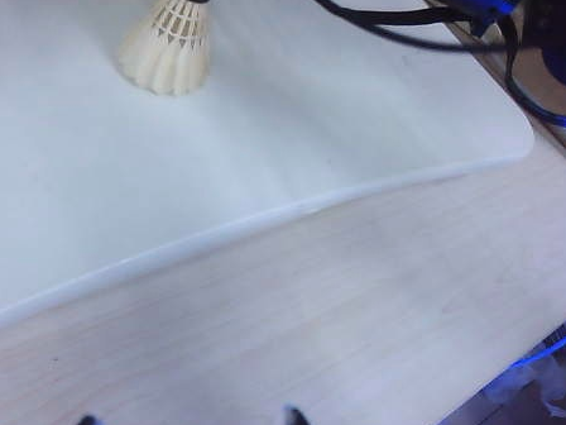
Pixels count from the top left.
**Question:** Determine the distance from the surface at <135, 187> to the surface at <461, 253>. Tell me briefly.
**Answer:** Best guess: 0.300 m.

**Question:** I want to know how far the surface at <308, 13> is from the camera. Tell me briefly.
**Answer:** Estimated at 0.502 m.

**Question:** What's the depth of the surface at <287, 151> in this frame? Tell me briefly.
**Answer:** Depth: 0.391 m.

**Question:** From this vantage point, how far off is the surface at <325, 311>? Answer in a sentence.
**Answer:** That's 0.402 m.

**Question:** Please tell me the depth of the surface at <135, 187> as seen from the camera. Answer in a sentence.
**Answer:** It's 0.319 m away.

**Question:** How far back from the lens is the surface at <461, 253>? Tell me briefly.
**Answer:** 0.500 m or so.

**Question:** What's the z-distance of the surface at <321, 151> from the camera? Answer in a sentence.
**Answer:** The depth is 0.406 m.

